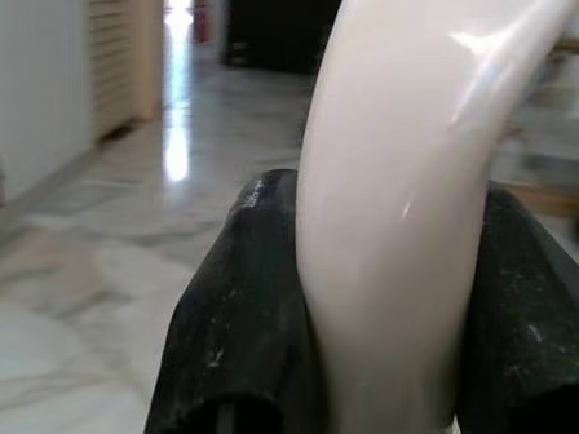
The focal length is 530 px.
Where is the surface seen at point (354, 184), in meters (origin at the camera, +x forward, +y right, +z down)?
(0.054, 0.007, -0.004)

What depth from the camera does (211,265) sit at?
0.065 metres

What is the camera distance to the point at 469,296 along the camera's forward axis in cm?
6.1

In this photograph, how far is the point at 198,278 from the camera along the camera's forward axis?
2.55 inches

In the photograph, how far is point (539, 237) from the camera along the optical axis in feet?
0.224

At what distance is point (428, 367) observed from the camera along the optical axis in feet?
0.200

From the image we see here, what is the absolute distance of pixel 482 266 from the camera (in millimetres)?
64

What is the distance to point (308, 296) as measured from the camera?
59 mm

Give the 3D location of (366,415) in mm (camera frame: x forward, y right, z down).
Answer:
(64, 9, 24)

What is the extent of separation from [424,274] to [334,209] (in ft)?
0.038

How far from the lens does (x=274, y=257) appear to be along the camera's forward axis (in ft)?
0.203

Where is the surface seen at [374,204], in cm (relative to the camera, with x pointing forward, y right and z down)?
(5.3, 0.9, -0.1)

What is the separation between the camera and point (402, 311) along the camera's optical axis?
0.185 ft
